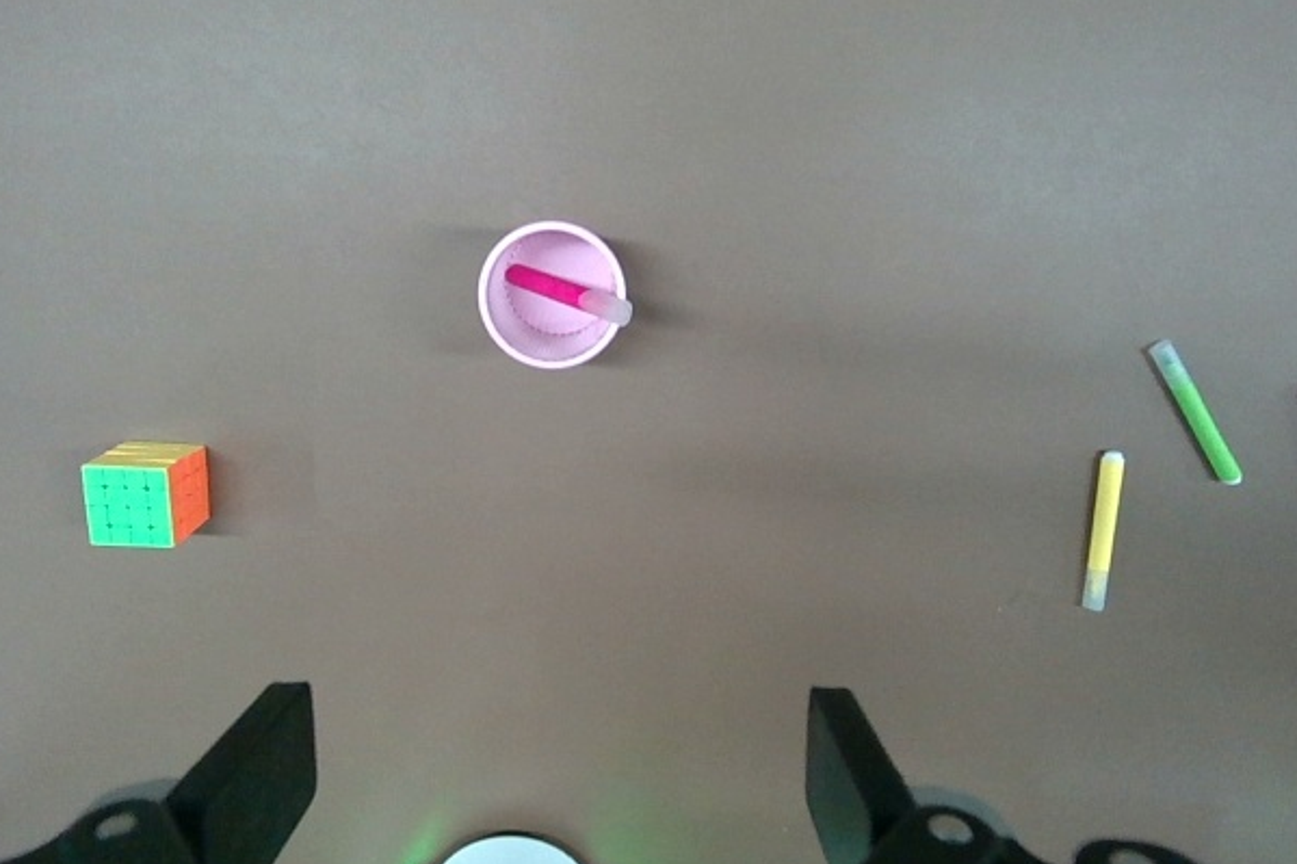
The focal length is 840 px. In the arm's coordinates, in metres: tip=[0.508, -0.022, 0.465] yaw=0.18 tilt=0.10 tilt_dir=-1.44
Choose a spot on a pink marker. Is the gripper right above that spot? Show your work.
Pink marker: pixel (529, 278)
Where the gripper would land: (603, 382)
Offset right in the image ≈ -0.049 m
Offset up in the image ≈ 0.079 m
Image right, in the arm's axes = (cos(yaw), sin(yaw)) = (cos(0.18), sin(0.18)) = (0.984, 0.179)
Image up, in the arm's axes = (-sin(yaw), cos(yaw)) = (-0.179, 0.984)
Move = offset right * image right + offset up * image up = -0.049 * (0.984, 0.179) + 0.079 * (-0.179, 0.984) = (-0.062, 0.069) m
Goal = tip + move = (0.508, -0.022) + (-0.062, 0.069) = (0.446, 0.047) m
Length of the move = sqrt((-0.062)^2 + 0.069^2) = 0.093 m
Lined up (within 0.02 m)? 0.093 >= 0.02, so no
